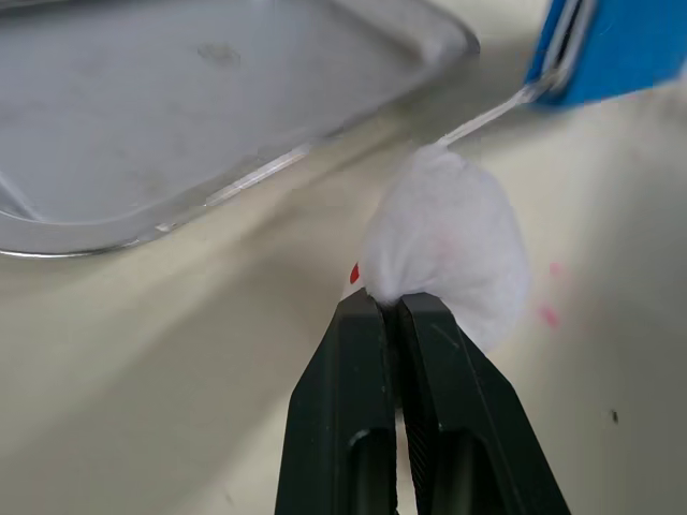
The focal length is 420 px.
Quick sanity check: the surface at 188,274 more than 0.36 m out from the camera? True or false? False
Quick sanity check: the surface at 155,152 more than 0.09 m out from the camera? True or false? True
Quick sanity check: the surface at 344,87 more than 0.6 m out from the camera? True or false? False
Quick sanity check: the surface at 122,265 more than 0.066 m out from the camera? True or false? True
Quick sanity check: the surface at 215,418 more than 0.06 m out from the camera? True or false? True
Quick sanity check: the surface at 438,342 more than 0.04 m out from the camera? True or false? True
